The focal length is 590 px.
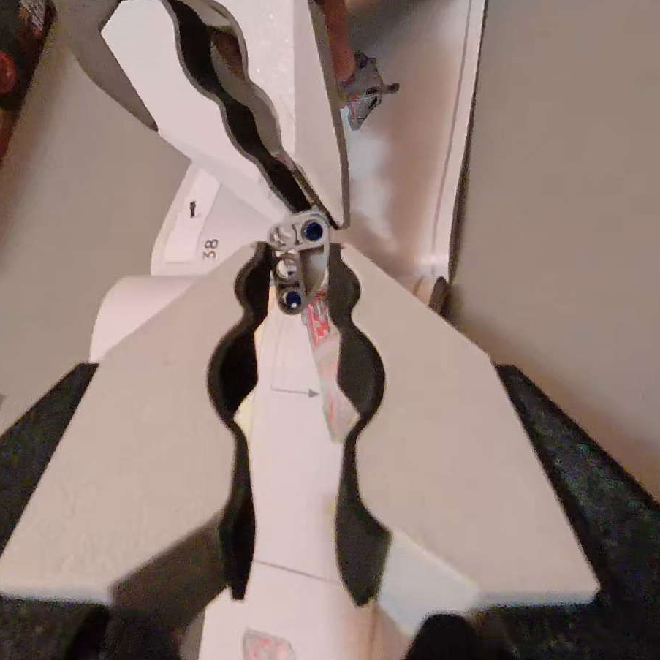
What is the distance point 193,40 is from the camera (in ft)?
0.600

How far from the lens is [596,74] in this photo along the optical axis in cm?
21.9

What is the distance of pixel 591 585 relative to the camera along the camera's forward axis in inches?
2.65

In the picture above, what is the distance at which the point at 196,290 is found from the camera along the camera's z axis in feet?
0.374

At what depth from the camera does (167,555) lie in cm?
6.6

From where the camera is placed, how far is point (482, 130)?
227 millimetres

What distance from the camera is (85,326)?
0.255m

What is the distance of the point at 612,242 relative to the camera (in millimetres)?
189
